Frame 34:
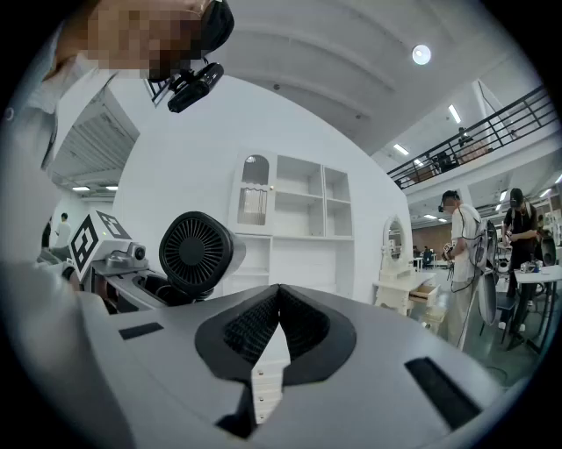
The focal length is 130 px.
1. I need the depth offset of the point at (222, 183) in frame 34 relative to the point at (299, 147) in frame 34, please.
-34.1 cm
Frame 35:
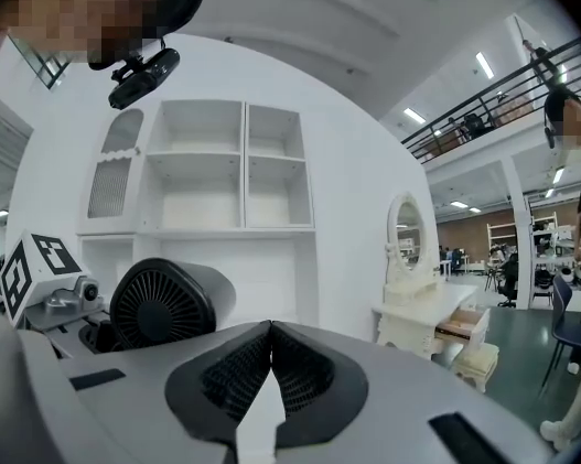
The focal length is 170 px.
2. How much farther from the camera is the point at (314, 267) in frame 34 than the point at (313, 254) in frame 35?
46.1 cm
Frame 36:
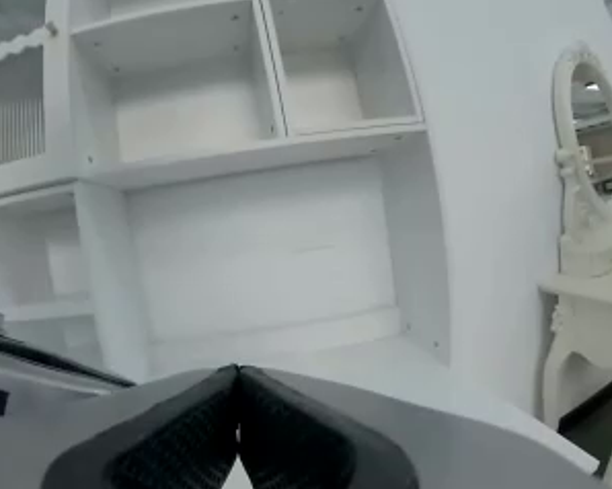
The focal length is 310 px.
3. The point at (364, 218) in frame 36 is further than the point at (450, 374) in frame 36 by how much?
21.9 cm
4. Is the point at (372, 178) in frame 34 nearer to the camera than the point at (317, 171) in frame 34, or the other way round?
the point at (317, 171) in frame 34
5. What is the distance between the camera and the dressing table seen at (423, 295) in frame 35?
108.3 cm
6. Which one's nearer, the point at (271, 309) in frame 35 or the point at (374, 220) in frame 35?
the point at (271, 309) in frame 35
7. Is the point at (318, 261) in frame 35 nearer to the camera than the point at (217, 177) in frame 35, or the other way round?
the point at (318, 261) in frame 35
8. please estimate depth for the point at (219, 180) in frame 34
95.4 cm
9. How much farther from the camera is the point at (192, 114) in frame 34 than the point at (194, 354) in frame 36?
23.6 cm
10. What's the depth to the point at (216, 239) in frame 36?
76.7 cm
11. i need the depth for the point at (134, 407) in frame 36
6.8 cm
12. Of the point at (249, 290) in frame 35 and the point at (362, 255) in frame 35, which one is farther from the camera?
the point at (362, 255) in frame 35
